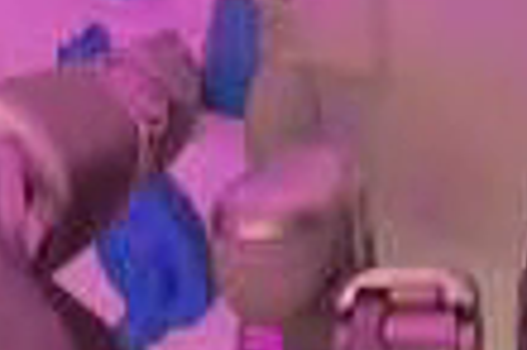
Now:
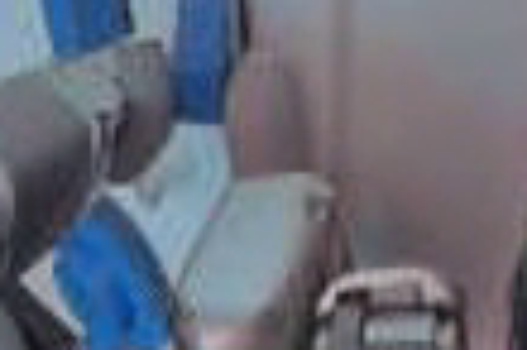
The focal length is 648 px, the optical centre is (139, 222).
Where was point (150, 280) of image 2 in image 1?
[194, 239]
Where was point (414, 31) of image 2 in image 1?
out of view
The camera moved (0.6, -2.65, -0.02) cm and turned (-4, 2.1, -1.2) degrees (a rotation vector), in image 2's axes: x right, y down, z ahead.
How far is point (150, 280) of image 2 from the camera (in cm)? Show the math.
Match in image 1: (194, 239)
Lens distortion: too large to triangulate
Depth ≈ 22.1 cm
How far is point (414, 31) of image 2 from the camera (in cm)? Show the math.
Match in image 1: out of view, so can't triangulate
Depth ≈ 11.0 cm
